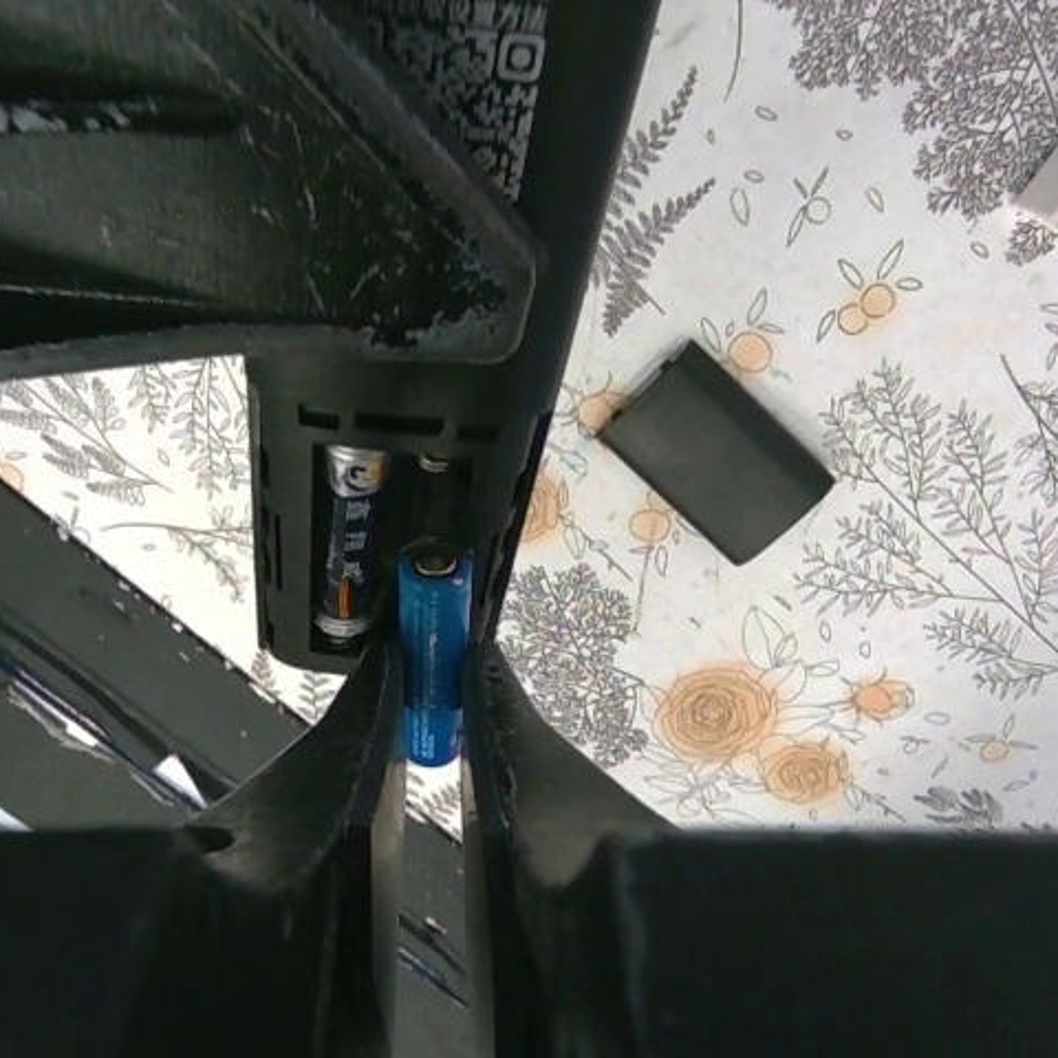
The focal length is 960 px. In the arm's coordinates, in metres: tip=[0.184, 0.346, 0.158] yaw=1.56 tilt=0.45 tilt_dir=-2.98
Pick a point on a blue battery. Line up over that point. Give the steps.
Blue battery: pixel (435, 653)
Going straight down, the gripper lands at: (479, 390)
Gap right in the image: about 0.002 m
Gap up in the image: about 0.010 m (measured parallel to the ground, though from here the point appears below the landing spot)
Image right, in the arm's axes = (cos(yaw), sin(yaw)) = (cos(1.56), sin(1.56)) = (0.011, 1.000)
Image up, in the arm's axes = (-sin(yaw), cos(yaw)) = (-1.000, 0.011)
Move = gap right * image right + gap up * image up = 0.002 * (0.011, 1.000) + 0.010 * (-1.000, 0.011) = (-0.010, 0.002) m
New position = tip + move = (0.184, 0.346) + (-0.010, 0.002) = (0.174, 0.348) m
Length of the move = sqrt((-0.010)^2 + 0.002^2) = 0.010 m
Already lined up (within 0.02 m)? 0.010 < 0.02, so yes
